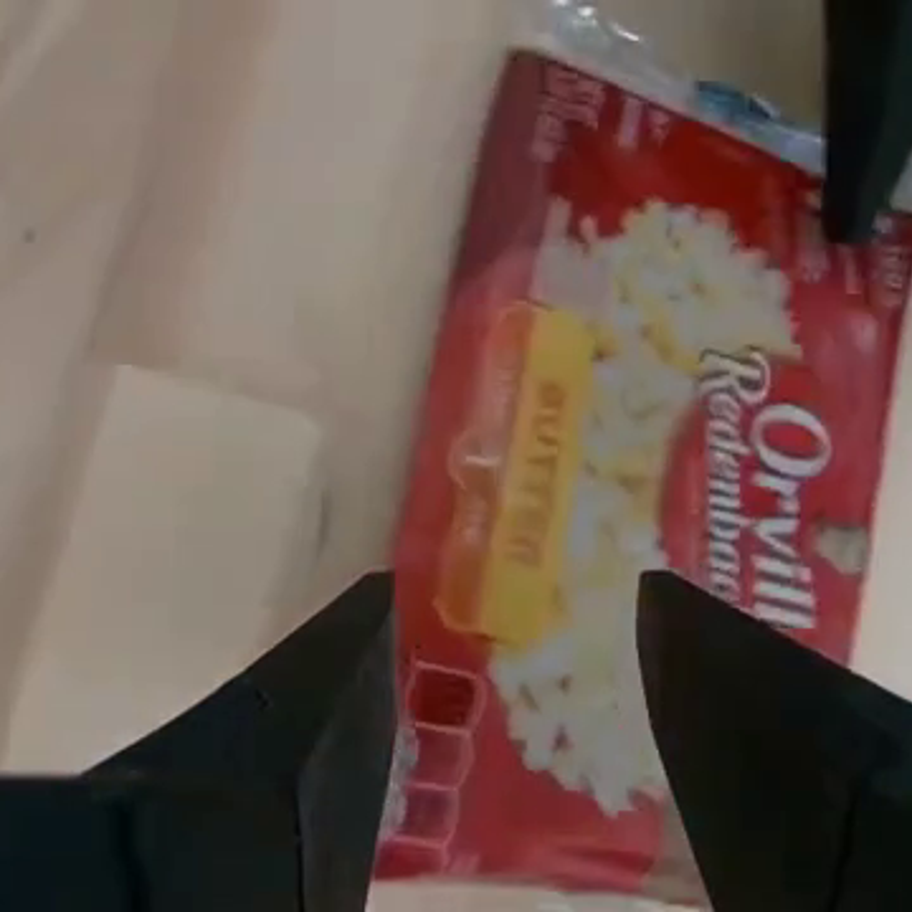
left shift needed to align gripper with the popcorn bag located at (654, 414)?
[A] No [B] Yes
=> [A]
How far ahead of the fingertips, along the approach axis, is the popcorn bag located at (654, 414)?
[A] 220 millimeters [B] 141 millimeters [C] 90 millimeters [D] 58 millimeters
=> [D]
